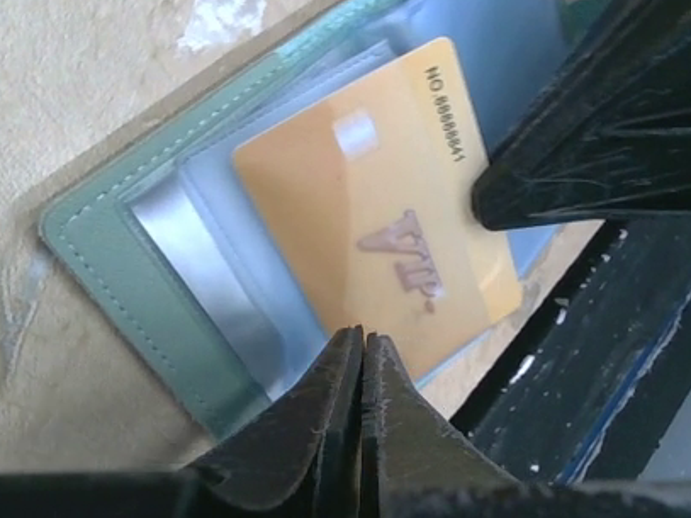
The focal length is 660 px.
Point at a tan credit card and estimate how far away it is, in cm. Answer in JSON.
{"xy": [357, 182], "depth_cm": 14.9}
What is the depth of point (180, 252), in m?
0.14
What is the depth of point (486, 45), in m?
0.18
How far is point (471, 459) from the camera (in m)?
0.08
